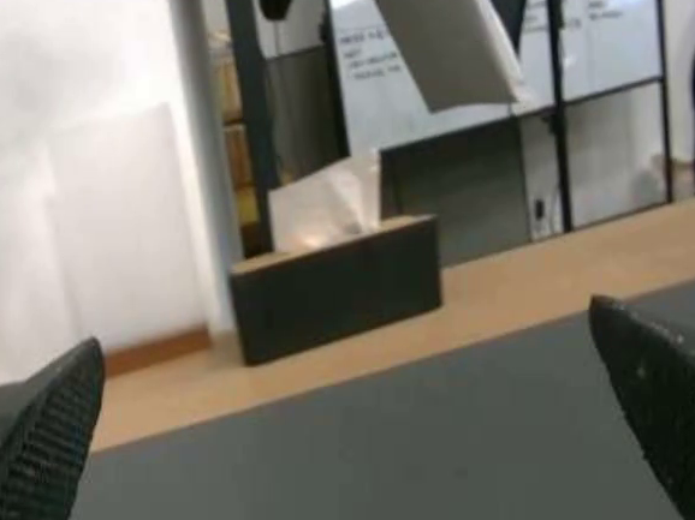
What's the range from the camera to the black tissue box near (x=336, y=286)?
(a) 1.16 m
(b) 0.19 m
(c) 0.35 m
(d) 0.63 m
(d) 0.63 m
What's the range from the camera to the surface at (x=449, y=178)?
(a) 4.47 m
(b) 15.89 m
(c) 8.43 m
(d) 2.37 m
(d) 2.37 m
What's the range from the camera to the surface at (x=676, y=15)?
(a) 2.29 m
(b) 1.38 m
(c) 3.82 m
(a) 2.29 m
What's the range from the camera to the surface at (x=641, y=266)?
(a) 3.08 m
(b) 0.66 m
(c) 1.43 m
(b) 0.66 m
